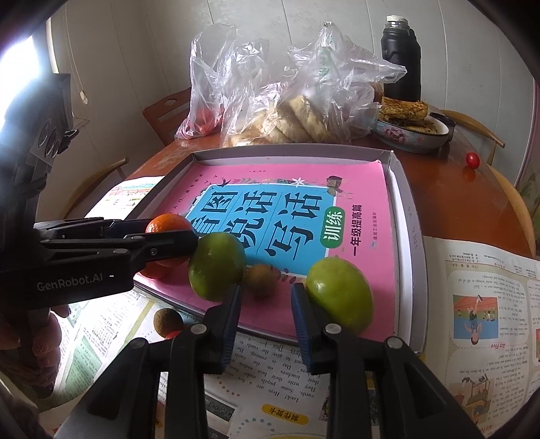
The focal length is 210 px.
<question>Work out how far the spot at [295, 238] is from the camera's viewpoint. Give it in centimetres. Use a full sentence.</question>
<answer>The estimated depth of the spot at [295, 238] from the camera is 18.3 cm.</answer>
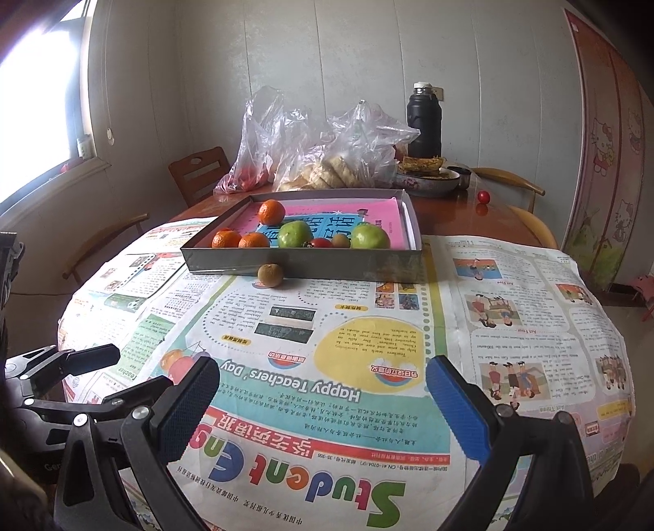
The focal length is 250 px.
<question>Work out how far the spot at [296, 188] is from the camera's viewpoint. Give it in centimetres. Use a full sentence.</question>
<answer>The estimated depth of the spot at [296, 188] from the camera is 46.2 cm.</answer>
